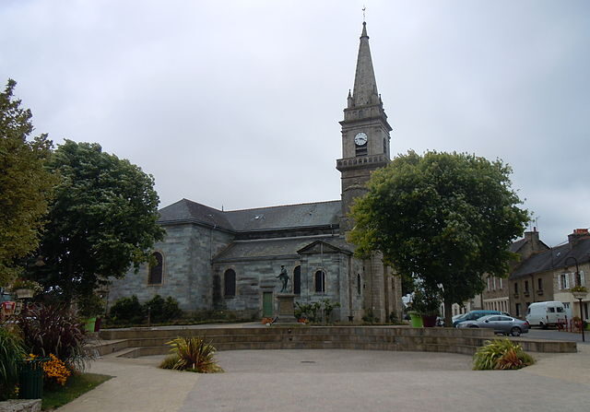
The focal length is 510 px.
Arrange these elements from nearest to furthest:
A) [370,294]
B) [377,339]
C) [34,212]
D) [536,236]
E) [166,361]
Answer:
1. [34,212]
2. [166,361]
3. [377,339]
4. [370,294]
5. [536,236]

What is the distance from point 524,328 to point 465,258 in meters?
8.69

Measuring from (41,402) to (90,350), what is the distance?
132 inches

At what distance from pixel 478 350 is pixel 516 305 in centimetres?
4533

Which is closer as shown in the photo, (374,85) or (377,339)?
(377,339)

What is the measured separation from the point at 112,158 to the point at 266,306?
768 inches

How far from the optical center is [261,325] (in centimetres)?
3206

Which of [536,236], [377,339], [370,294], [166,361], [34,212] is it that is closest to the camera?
[34,212]

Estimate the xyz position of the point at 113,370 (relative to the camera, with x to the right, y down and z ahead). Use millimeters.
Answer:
(-4542, 4137, 12883)

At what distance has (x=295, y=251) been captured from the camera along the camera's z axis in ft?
138

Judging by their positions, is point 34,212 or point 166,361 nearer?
point 34,212

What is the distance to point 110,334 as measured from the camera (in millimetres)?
20547

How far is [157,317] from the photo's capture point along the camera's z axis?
39.6m

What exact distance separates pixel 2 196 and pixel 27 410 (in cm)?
434

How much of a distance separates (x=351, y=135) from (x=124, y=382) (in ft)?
128

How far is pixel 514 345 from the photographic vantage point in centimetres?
1461

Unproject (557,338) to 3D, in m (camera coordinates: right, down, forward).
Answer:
(13.38, 6.77, 26.22)

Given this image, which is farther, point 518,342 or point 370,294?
point 370,294

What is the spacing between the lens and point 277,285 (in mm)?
41250

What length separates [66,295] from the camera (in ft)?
85.0

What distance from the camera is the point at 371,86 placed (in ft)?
157

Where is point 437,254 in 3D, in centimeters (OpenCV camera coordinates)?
(712, 244, 2567)

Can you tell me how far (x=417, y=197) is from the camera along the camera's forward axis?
83.0 ft
